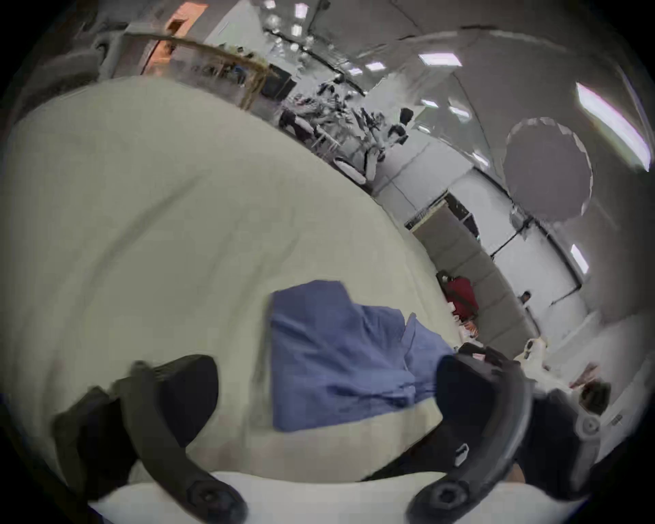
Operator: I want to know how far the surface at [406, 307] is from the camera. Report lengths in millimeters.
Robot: The camera is separated from the surface at [406, 307] by 462 mm.
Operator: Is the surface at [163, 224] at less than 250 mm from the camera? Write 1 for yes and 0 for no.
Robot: 1
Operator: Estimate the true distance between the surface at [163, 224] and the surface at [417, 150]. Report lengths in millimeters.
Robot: The distance from the surface at [163, 224] to the surface at [417, 150] is 3965 mm.
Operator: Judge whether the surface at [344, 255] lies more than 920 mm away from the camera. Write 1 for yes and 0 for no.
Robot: 0
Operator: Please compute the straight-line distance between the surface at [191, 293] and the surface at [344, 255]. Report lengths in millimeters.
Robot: The straight-line distance between the surface at [191, 293] and the surface at [344, 255] is 302 mm.
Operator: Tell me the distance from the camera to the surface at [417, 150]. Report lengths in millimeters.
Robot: The surface at [417, 150] lies at roughly 2999 mm from the camera.
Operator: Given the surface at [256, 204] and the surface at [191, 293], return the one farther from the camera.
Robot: In this photo, of the surface at [256, 204] and the surface at [191, 293], the more distant one is the surface at [256, 204].
